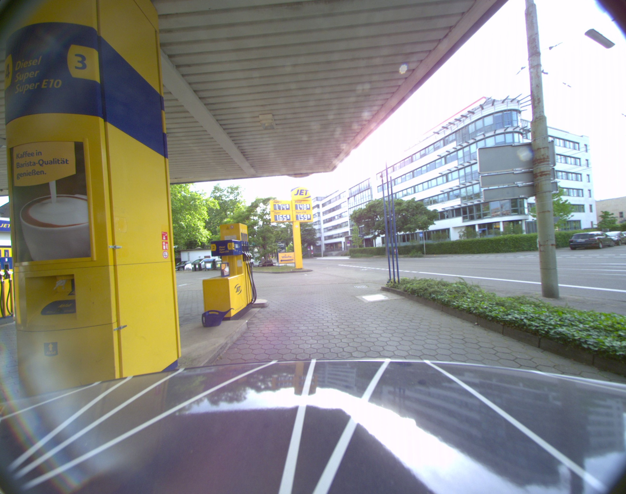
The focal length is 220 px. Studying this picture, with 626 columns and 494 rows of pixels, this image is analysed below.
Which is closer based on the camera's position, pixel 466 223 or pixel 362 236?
pixel 466 223

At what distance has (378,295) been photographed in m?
8.12

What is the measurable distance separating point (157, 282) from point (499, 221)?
40328mm

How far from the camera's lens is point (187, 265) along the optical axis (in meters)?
28.7

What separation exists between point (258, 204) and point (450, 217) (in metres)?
31.8

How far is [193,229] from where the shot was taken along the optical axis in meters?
34.8

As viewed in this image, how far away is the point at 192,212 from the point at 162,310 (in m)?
39.8

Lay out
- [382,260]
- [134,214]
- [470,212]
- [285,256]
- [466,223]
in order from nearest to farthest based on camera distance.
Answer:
[134,214] → [285,256] → [382,260] → [466,223] → [470,212]

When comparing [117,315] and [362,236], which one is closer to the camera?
[117,315]

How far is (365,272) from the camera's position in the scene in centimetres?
1728

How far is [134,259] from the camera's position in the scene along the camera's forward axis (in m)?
2.24

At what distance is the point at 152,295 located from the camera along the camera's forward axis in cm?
246

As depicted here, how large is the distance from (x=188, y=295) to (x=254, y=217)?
1731cm

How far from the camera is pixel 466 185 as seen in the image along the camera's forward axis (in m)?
34.6

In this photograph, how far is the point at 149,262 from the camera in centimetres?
244

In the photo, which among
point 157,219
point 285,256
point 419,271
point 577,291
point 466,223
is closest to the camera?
point 157,219

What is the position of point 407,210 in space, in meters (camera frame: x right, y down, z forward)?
(13.12, -5.50, 30.82)

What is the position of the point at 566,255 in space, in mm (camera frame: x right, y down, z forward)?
(20689, 510, 18024)

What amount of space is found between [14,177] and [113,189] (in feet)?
1.92

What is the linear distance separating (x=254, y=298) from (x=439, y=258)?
2433 cm

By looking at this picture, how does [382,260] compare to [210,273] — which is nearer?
[210,273]

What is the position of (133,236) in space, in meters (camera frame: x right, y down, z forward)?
(-1.85, -0.14, 2.25)

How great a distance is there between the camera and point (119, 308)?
203 centimetres
